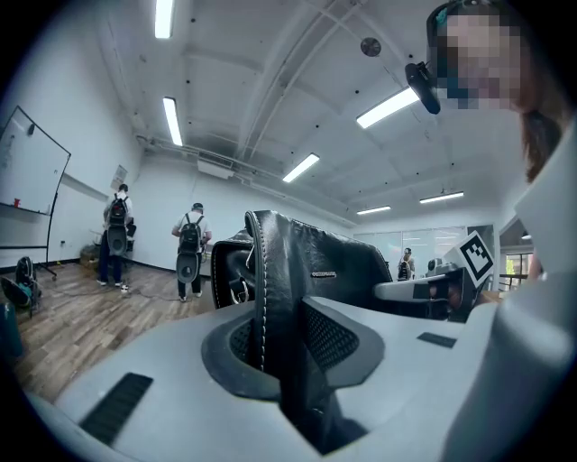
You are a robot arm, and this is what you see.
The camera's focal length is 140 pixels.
Operator: Quick one: depth of the point at (394,235)?
Robot: Looking through the camera, the point at (394,235) is about 448cm away.
Operator: Quick one: depth of the point at (236,226)?
Robot: The point at (236,226) sits 377cm from the camera.
Operator: Is the point at (190,275) further back in the scene than the point at (209,233)?
Robot: Nope
